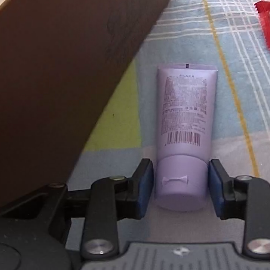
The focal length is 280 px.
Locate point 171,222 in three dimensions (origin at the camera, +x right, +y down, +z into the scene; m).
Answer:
(0.021, 0.053, 0.161)

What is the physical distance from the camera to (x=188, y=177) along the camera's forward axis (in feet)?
0.444

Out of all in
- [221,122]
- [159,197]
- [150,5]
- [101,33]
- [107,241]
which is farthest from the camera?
[150,5]

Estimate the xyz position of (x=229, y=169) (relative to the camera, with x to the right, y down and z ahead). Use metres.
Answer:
(0.059, 0.023, 0.170)

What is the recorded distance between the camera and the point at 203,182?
0.136 m

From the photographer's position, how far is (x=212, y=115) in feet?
0.529

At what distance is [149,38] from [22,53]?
149mm

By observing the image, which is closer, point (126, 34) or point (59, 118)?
point (59, 118)

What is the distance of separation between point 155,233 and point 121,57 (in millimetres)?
124

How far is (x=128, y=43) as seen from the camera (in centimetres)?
20.0

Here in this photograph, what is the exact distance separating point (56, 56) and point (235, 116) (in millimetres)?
126

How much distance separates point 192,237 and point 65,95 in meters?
0.108

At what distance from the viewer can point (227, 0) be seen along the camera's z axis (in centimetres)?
24.2

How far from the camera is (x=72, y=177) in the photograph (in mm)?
183

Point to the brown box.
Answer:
(44, 55)

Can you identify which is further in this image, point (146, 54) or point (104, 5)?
point (146, 54)

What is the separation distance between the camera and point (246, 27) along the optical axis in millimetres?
222

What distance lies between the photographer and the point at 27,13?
9.7 cm

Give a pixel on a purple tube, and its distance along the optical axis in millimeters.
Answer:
(185,115), 153 millimeters
